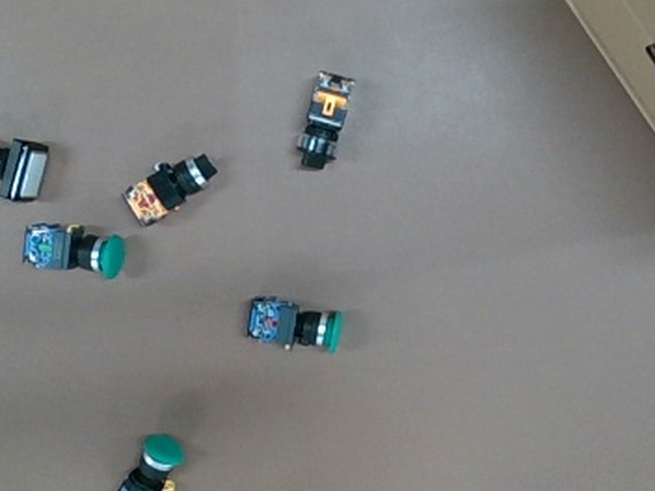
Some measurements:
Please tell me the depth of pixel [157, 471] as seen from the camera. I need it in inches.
24.5 inches
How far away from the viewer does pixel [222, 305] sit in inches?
24.9 inches
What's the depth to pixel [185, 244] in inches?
24.7 inches
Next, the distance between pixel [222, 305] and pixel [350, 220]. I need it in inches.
5.3 inches
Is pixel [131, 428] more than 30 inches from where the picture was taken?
Nope
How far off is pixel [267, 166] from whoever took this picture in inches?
24.4 inches
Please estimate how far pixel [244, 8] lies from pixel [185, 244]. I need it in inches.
8.0 inches
